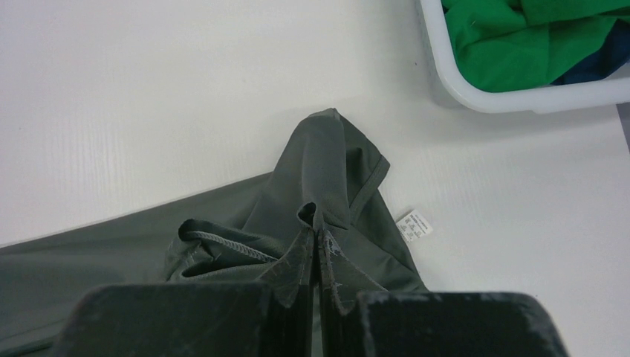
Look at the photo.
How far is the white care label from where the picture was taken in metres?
0.307
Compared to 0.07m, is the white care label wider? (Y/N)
N
